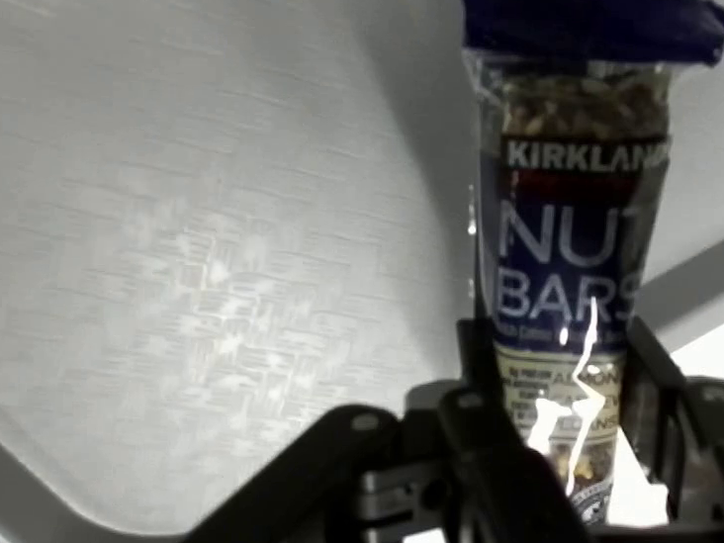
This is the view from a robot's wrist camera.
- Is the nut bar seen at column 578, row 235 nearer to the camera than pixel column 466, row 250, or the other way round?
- The nut bar seen at column 578, row 235.
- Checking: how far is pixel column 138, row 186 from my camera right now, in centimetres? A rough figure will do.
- Roughly 20 centimetres.
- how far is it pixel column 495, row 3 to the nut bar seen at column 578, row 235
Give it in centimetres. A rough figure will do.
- Roughly 4 centimetres.
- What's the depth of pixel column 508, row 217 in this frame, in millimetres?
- Roughly 134 millimetres.
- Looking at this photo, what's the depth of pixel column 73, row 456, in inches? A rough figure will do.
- Roughly 9 inches.
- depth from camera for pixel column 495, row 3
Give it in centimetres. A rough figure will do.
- Roughly 12 centimetres.
